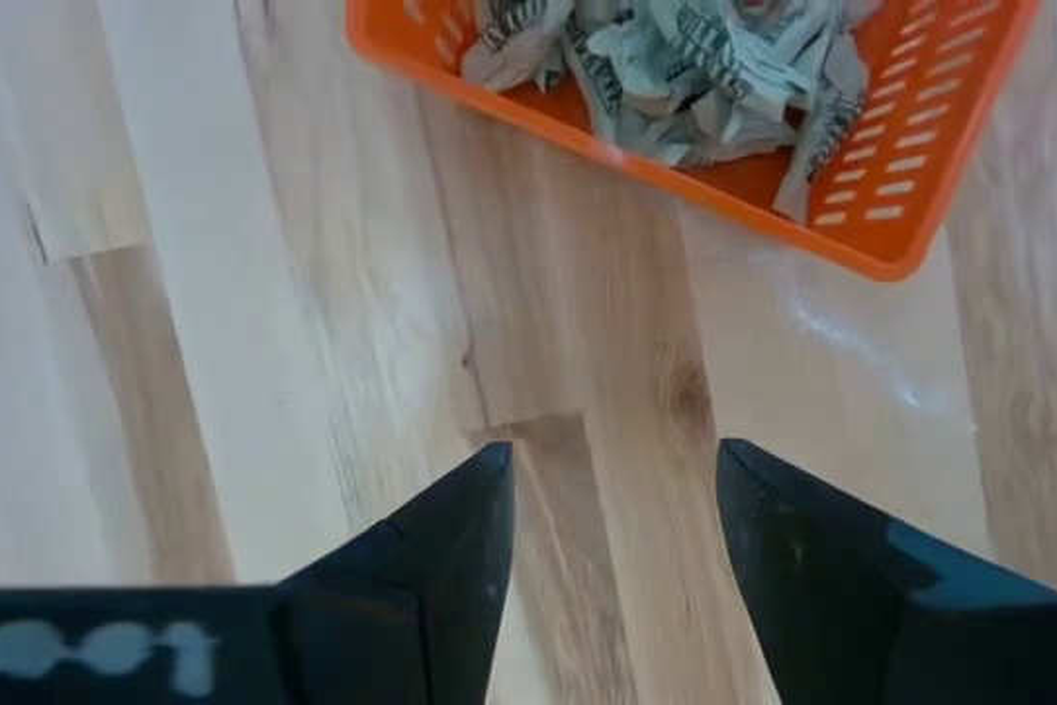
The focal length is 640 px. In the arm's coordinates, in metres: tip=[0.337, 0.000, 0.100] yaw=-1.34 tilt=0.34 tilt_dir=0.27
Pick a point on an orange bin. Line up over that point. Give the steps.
Orange bin: pixel (940, 46)
Spot straight below the gripper: (599, 411)
Gap right in the picture: about 0.095 m
Gap up in the picture: about 0.106 m
Picture right, in the arm's axes = (cos(yaw), sin(yaw)) = (cos(-1.34), sin(-1.34)) = (0.229, -0.973)
Picture up, in the arm's axes = (-sin(yaw), cos(yaw)) = (0.973, 0.229)
Move = gap right * picture right + gap up * picture up = 0.095 * (0.229, -0.973) + 0.106 * (0.973, 0.229) = (0.125, -0.068) m
Target = tip + move = (0.337, 0.000) + (0.125, -0.068) = (0.462, -0.068) m
Length of the move = sqrt(0.125^2 + (-0.068)^2) = 0.142 m
Lined up before the move (within 0.02 m)? 0.142 >= 0.02, so no
